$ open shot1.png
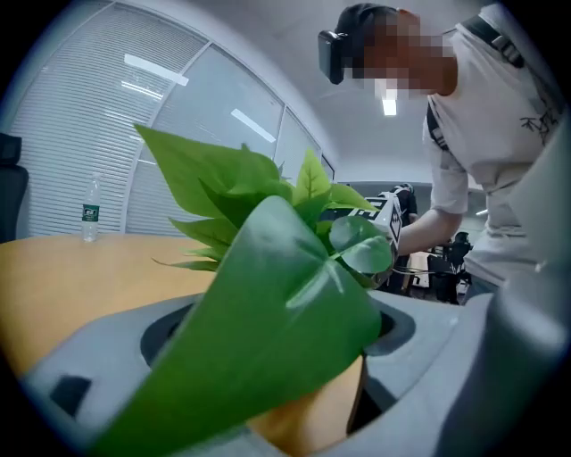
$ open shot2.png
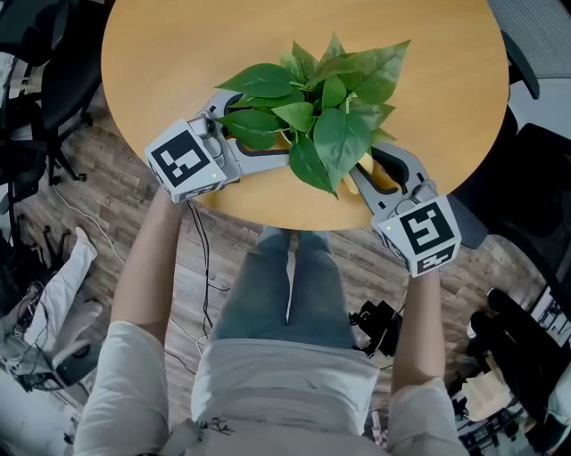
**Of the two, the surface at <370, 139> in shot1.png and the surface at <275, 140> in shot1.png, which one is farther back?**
the surface at <370, 139> in shot1.png

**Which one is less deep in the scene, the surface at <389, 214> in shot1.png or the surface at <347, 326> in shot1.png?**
the surface at <347, 326> in shot1.png

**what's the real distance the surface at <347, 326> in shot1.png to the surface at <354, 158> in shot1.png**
3.71 m

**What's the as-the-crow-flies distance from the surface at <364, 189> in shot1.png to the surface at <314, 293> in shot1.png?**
3.41 m

